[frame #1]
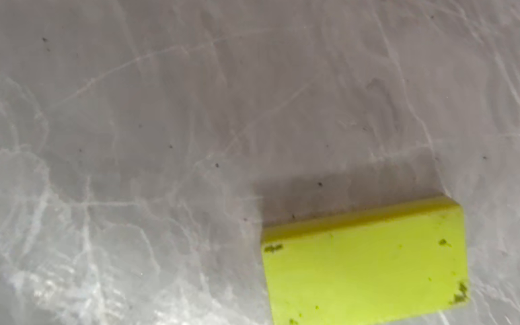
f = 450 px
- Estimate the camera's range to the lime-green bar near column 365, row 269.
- Approximately 5.1 in.
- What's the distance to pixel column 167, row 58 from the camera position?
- Depth: 5.5 in.
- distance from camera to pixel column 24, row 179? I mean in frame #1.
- The camera is 5.8 in from pixel column 24, row 179.
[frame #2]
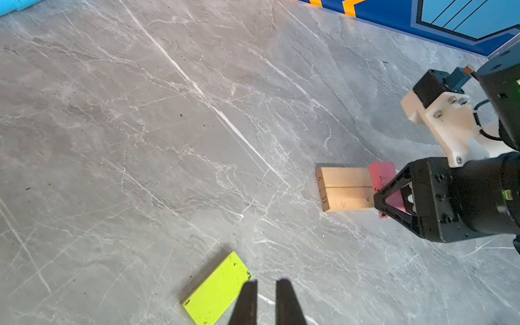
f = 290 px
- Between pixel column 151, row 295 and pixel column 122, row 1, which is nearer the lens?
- The nearer one is pixel column 151, row 295.
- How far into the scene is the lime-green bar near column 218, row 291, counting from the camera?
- The lime-green bar near column 218, row 291 sits about 10.7 in away.
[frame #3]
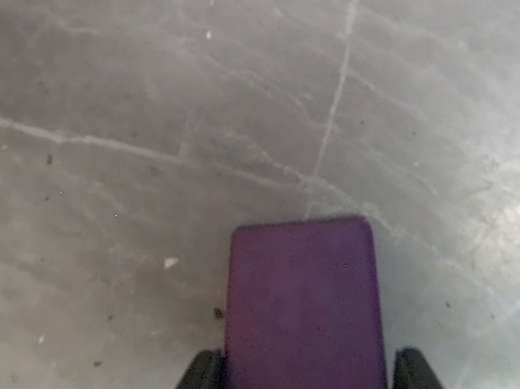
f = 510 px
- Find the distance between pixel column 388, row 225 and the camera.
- 4.2 in.
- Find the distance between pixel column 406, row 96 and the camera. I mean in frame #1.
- It's roughly 5.4 in from the lens.
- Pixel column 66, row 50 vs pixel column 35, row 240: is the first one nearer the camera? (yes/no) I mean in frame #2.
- no
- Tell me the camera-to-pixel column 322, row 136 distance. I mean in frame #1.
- Around 5.5 in.
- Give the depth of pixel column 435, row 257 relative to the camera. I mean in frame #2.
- It's 15.5 in away.
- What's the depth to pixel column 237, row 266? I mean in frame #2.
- It's roughly 11.2 in from the lens.
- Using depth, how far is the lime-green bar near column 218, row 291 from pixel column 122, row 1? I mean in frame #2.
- Best guess: 13.6 in.
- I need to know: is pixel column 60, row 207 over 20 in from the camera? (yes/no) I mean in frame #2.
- no
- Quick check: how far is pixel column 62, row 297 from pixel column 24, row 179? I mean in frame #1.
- I'd say 1.4 in.
